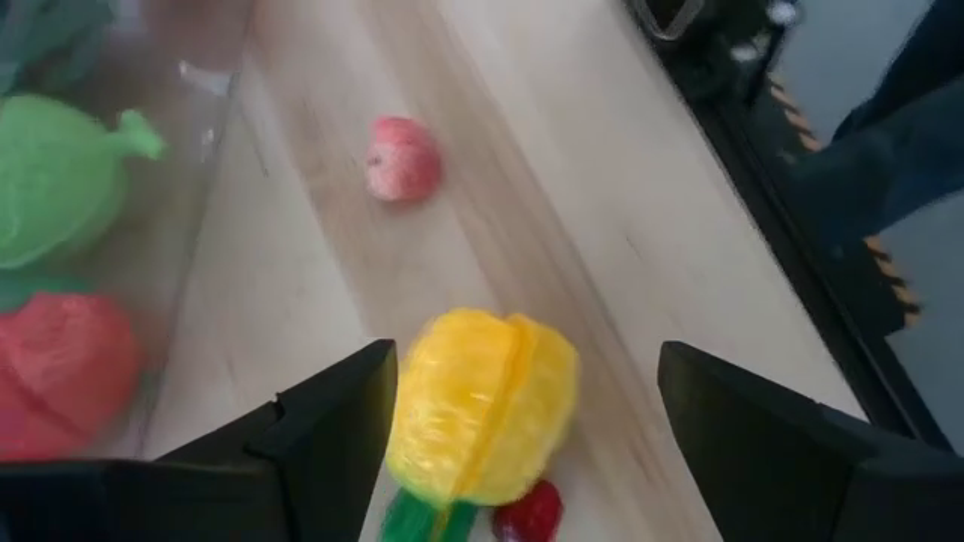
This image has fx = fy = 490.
Query: What is the lateral distance, with direction, from the gripper tips to the small pink fruit at (402, 158)?
A: right by 0.04 metres
B: left by 0.04 metres
Result: B
Query: How far does the yellow fruit at (482, 404) sit to either side of the jaws, in meters? A rough figure will do.
Result: Left by 0.01 metres.
Query: how far ahead along the gripper direction is the small pink fruit at (402, 158)
A: 0.02 metres
B: 0.03 metres
C: 0.06 metres
D: 0.12 metres
Result: C
